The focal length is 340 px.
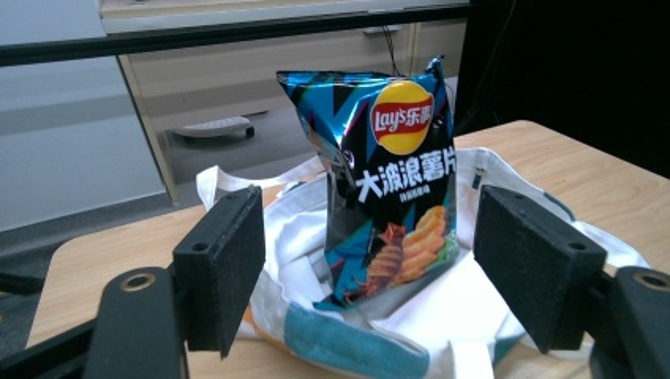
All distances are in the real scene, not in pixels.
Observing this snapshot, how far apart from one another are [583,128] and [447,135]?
1350 millimetres

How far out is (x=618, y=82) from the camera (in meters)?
1.171

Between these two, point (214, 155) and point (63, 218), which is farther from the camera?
point (214, 155)

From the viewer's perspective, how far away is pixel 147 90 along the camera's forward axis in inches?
46.78

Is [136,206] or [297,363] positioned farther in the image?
[136,206]

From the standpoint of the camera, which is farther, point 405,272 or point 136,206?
point 136,206

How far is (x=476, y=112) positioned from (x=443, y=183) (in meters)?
1.353

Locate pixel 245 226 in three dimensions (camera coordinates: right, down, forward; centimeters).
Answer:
(-2.2, 0.9, 8.6)

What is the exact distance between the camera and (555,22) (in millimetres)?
1287

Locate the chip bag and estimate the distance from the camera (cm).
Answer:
(391, 190), 26.5 cm

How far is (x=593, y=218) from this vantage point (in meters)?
0.432

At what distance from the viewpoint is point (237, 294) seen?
81 millimetres

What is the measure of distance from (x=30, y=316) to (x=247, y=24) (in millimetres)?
1033

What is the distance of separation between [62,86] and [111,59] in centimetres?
16.6

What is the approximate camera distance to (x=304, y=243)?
356 mm

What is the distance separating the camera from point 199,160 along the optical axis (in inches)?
66.66

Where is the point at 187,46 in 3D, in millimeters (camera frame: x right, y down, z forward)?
(-386, -373, 888)

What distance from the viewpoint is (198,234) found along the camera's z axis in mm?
74
